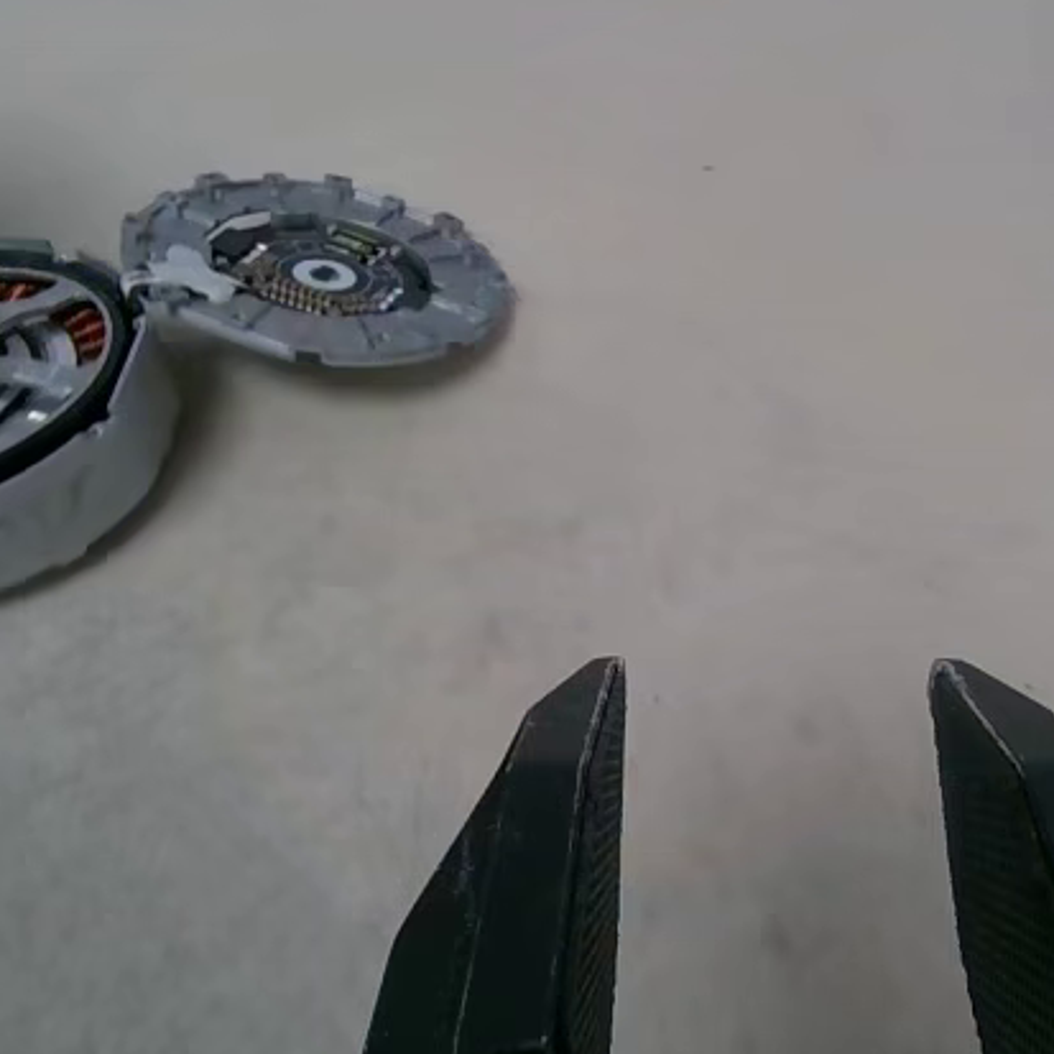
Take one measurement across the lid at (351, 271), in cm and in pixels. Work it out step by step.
True span ~ 8.0 cm
Edge pixels: (124, 263), (507, 278)
Span in the image = sqrt((507 - 124)**2 + (278 - 263)**2) = 383 px
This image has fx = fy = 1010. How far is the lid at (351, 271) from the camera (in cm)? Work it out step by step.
Depth = focal length * true span / span in the image = 1010 * 8.0 / 383 = 21.1 cm
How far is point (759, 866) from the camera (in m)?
0.139
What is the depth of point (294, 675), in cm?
17.2
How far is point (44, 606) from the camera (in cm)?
17.5
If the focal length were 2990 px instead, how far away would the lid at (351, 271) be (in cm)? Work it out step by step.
Depth = focal length * true span / span in the image = 2990 * 8.0 / 383 = 62.5 cm
